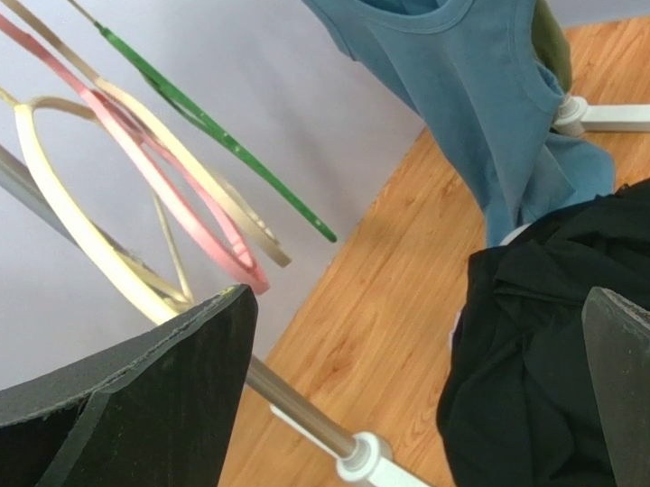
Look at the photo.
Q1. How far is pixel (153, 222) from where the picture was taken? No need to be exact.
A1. 32 in

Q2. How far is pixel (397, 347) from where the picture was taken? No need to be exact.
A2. 29 in

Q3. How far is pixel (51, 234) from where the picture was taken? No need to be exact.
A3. 29 in

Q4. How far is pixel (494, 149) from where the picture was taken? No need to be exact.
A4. 20 in

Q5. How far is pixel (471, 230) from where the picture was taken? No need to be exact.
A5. 31 in

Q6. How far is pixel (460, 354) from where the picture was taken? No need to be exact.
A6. 19 in

